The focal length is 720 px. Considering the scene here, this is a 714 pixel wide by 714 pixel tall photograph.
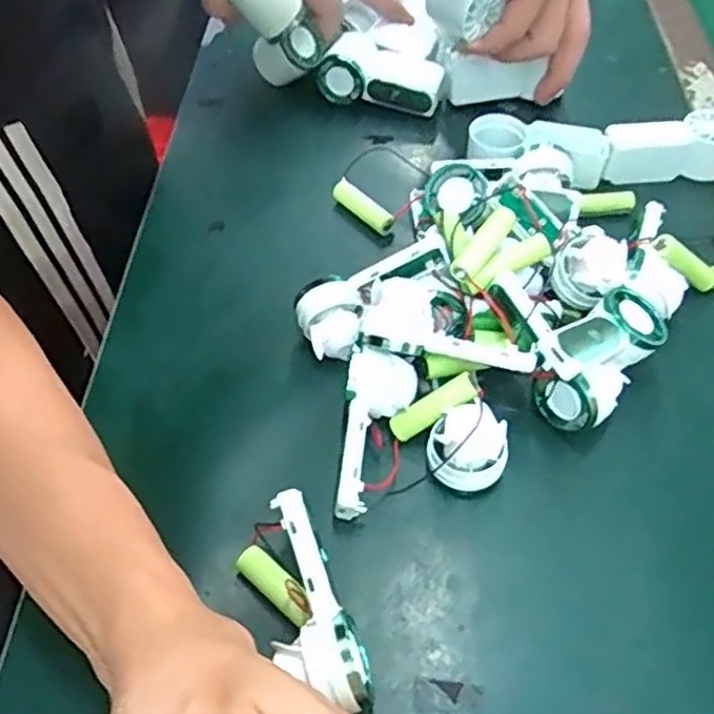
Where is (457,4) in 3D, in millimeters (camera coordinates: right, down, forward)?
(74, -255, 529)

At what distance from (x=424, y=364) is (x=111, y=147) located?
261 mm

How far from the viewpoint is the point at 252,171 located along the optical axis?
59.6cm

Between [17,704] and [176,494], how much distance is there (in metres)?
0.12

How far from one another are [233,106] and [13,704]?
1.553 feet

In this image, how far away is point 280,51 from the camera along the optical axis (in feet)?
1.92

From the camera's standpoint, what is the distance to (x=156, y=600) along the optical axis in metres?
0.26

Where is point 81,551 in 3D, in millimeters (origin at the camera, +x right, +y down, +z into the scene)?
(-108, 76, 281)

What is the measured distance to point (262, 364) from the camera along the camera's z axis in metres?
0.43

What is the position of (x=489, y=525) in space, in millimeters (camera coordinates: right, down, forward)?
(68, 87, 363)

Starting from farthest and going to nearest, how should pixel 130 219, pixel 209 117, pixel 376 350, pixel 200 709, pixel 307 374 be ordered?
pixel 209 117
pixel 130 219
pixel 307 374
pixel 376 350
pixel 200 709

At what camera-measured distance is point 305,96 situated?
60.6 cm

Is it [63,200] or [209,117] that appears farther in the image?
[209,117]

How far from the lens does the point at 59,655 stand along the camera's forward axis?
0.32 metres

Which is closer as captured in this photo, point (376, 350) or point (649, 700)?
point (649, 700)

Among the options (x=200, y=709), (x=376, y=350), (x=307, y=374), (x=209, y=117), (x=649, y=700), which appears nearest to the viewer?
(x=200, y=709)

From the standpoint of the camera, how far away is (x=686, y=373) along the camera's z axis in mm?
410

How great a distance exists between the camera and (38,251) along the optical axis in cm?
50.7

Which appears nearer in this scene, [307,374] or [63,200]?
[307,374]

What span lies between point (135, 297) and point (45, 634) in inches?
8.31

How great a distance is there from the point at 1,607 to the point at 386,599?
17.6 cm

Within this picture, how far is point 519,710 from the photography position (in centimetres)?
30.2

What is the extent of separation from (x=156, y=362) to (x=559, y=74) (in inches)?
15.41
